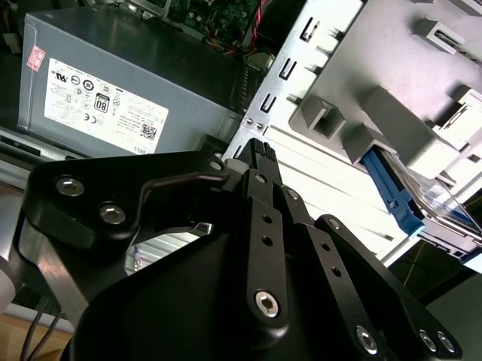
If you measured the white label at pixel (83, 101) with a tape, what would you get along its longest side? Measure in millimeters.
77 mm

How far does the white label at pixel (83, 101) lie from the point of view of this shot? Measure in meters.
0.195 m

